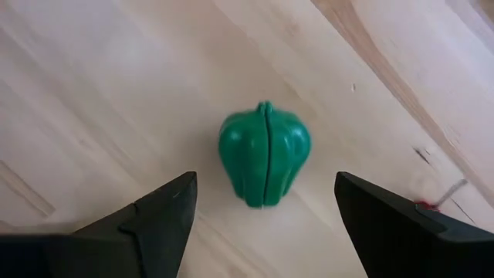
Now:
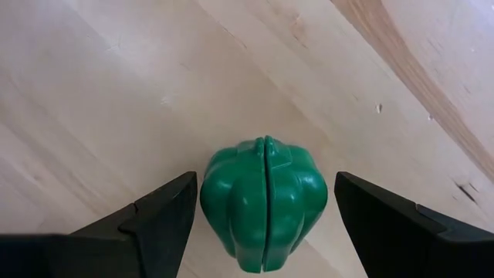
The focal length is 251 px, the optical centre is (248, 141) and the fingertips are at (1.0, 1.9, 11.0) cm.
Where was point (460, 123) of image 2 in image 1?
[415, 102]
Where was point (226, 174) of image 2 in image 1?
[237, 126]
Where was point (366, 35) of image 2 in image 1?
[342, 33]
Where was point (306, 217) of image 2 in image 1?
[295, 162]
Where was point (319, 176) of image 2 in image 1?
[305, 130]
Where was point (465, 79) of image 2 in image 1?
[417, 69]
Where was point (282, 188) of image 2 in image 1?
[279, 133]
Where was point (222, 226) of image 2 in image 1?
[234, 166]
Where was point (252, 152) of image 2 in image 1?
[256, 112]
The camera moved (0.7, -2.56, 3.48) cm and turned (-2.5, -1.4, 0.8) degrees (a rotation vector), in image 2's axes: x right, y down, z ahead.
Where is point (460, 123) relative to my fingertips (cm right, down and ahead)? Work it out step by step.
Same point in image 1: (415, 102)
Lens distortion: small
Without the rotation = (415, 102) rotated by (2.5, 1.4, -0.8) degrees = (425, 88)
Parallax in x = 425 - 460 = -35 px
Pixels from centre = 425 - 248 = 177 px
Depth = (focal length * move right - pixels from centre * move ahead) / parallax = (251 * 0.7 - 177 * 3.48) / (-35) = (175.7 - 615.96) / (-35) = -440.26 / (-35) = 12.6 cm
Right of the camera ~ 10.8 cm
Down from the camera ~ -0.9 cm
Offset = (right, down, depth) - fingertips = (10.8, -0.9, 12.6) - (1.0, 1.9, 11.0) = (9.8, -2.8, 1.6) cm
Between the fingers? no
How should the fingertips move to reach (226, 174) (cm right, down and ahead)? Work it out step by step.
Same point in image 1: (237, 126)
Lens distortion: small
Without the rotation = (237, 126) rotated by (2.5, 1.4, -0.8) degrees = (243, 115)
Parallax in y = 115 - 174 = -59 px
Pixels from centre = 115 - 141 = -26 px
Depth = (focal length * move down - pixels from centre * move ahead) / parallax = (251 * (-2.56) - (-26) * 3.48) / (-59) = (-642.56 - (-90.48)) / (-59) = -552.08 / (-59) = 9.4 cm
Right of the camera = (x - centre x) * depth / focal length = (226 - 248) * 9.4 / 251 = -0.8 cm
Down from the camera = (y - centre y) * depth / focal length = (174 - 141) * 9.4 / 251 = 1.2 cm
Offset = (right, down, depth) - fingertips = (-0.8, 1.2, 9.4) - (1.0, 1.9, 11.0) = (-1.8, -0.7, -1.6) cm
Between the fingers? maybe
